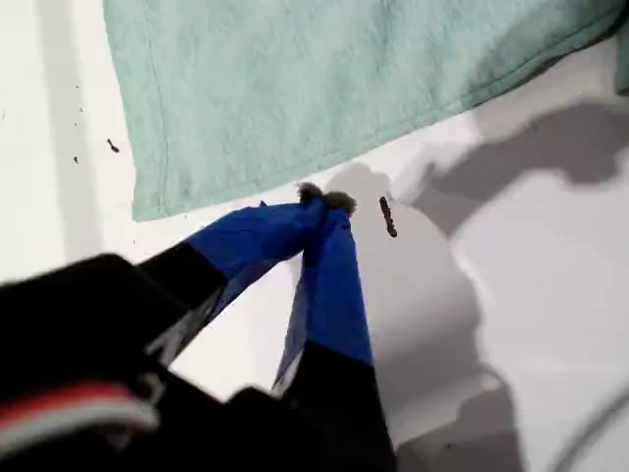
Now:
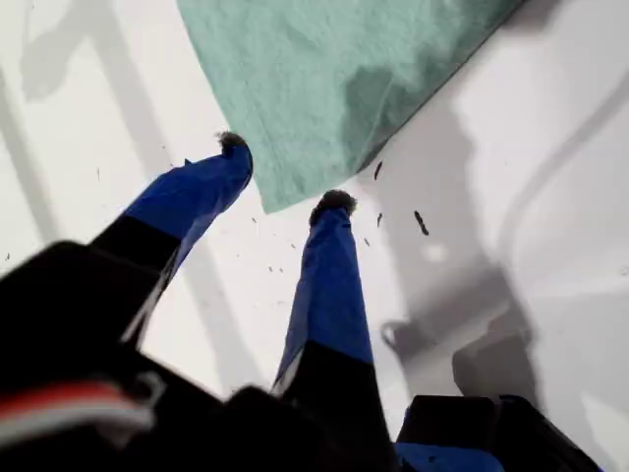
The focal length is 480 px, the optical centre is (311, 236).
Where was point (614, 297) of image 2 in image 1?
out of view
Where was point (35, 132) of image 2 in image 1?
out of view
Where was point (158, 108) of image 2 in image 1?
[66, 40]
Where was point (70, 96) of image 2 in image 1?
out of view
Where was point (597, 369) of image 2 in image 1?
out of view
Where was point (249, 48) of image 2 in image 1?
out of view
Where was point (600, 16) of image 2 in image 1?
out of view
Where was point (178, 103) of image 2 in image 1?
[88, 35]
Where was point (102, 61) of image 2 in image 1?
out of view
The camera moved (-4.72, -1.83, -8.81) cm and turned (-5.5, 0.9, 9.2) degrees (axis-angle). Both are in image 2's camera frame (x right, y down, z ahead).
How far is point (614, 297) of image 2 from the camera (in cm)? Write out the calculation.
Match in image 1: out of view, so can't triangulate
Depth: about 25.2 cm
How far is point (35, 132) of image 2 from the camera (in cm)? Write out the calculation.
Match in image 1: out of view, so can't triangulate
Depth: about 39.7 cm
